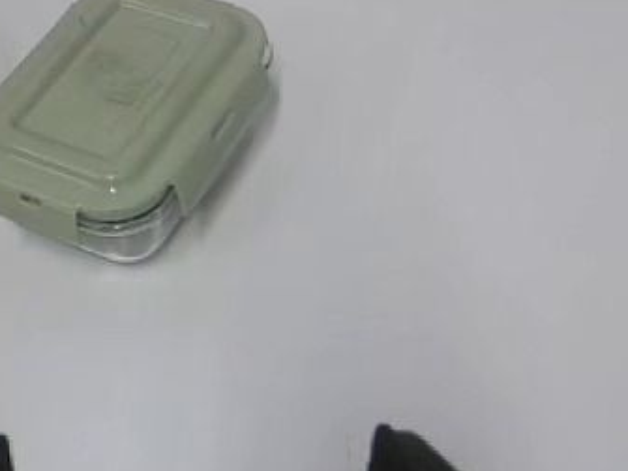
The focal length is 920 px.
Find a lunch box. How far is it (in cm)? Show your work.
Location: (120, 106)
Opposite edges: (30, 230), (214, 0)
Size in pixels = √((214 − 30)² + (230 − 0)²) = 295 px
True size ≈ 14.1 cm
Depth = focal length × true size ÷ size in pixels = 920 × 14.1 ÷ 295 = 44.0 cm
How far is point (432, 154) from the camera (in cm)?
44.9
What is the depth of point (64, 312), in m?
0.414
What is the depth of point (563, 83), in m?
0.468
